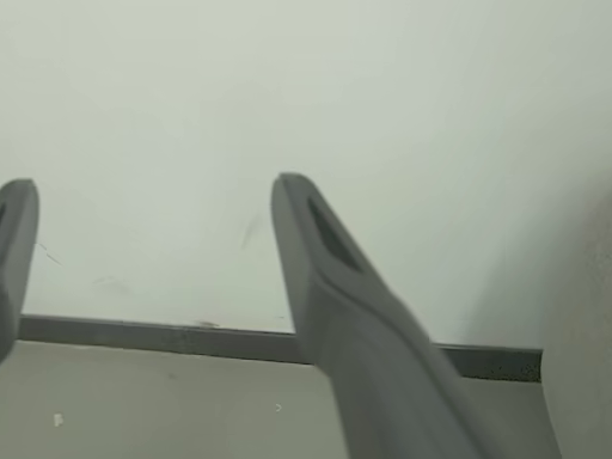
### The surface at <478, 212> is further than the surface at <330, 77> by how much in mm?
78

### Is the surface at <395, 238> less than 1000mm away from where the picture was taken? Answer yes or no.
yes

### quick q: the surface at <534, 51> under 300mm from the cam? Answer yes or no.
no

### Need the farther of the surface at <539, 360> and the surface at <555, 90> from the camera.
surface at <539, 360>

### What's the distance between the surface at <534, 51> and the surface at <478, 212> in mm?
150

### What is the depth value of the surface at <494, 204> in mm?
567

